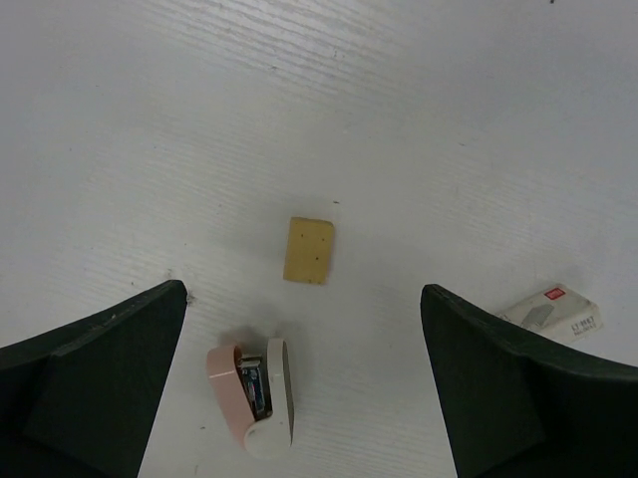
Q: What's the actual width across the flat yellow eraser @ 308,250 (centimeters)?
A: about 2.4 cm
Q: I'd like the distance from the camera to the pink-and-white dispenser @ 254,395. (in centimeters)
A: about 20.7 cm
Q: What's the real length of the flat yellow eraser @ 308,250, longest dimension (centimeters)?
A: about 3.4 cm
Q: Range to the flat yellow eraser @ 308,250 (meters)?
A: about 0.201 m
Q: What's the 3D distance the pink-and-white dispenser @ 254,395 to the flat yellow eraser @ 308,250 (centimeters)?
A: about 8.3 cm
